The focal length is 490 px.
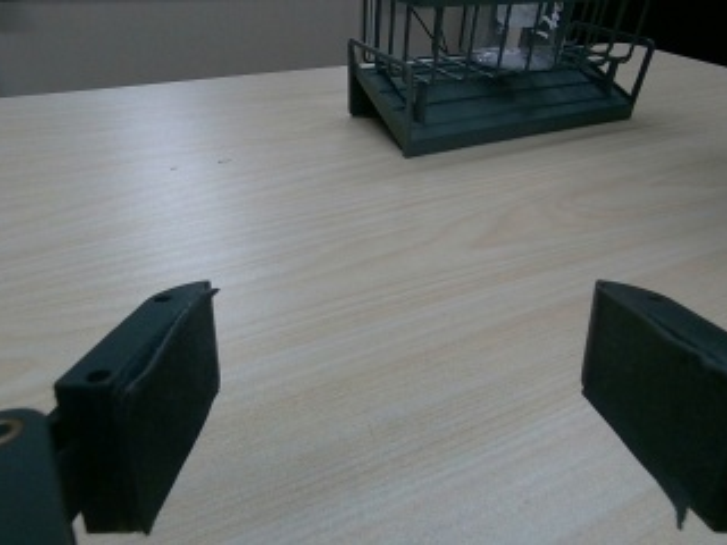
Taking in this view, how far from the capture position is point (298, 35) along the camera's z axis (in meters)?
1.660

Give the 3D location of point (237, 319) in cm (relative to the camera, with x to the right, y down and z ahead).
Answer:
(-5.6, 2.1, 21.7)

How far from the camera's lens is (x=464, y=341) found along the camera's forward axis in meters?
0.212

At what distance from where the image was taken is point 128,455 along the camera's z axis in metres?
0.064

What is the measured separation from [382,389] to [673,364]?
126mm

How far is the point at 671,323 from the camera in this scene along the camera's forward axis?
0.076m

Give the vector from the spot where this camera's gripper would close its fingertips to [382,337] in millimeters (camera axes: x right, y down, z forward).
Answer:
(-1, 20, 98)

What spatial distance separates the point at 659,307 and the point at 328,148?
32.6cm

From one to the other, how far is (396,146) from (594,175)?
0.491ft

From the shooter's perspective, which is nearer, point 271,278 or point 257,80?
point 271,278

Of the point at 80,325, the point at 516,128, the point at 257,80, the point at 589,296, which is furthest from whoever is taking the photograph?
the point at 257,80

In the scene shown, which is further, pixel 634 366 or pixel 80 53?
pixel 80 53

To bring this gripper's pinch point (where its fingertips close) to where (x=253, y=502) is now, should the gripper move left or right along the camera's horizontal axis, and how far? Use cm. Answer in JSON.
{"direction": "left", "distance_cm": 4.3}

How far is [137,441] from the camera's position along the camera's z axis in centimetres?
6.5

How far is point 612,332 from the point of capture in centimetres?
8.6

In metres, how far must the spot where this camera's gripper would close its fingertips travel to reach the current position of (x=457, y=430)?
0.081

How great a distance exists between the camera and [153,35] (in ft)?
4.901

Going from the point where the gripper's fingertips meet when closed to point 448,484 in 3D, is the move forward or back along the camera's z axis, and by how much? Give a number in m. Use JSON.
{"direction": "forward", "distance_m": 0.043}

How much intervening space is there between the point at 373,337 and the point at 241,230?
112 mm

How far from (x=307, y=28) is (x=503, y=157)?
1.503 metres

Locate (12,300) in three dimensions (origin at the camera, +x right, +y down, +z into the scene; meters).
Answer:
(-0.159, 0.013, 0.221)

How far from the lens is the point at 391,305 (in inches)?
9.04

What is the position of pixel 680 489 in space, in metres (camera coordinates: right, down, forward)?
(0.046, 0.032, 0.071)

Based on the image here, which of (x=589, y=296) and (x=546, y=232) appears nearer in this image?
(x=589, y=296)

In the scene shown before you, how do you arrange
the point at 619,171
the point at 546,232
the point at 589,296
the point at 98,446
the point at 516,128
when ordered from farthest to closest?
the point at 516,128, the point at 619,171, the point at 546,232, the point at 589,296, the point at 98,446

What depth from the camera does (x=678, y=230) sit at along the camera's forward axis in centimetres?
30.0

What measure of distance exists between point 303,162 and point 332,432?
236 mm
